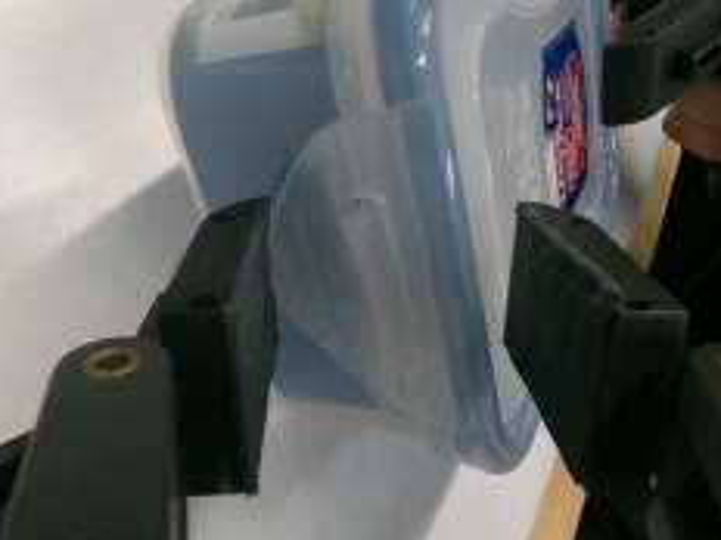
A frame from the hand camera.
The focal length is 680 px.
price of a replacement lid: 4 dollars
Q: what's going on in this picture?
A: black gripper jaws are positioned around a clear plastic tub with a clip-on lid, which is lying on its side on a white surface.
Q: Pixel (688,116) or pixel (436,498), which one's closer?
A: pixel (436,498)
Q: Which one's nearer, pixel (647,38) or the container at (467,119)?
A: the container at (467,119)
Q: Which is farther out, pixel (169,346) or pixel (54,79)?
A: pixel (54,79)
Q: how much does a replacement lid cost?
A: 4 dollars
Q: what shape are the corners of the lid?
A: rounded
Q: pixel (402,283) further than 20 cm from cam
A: no
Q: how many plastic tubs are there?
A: there's just one plastic tub.
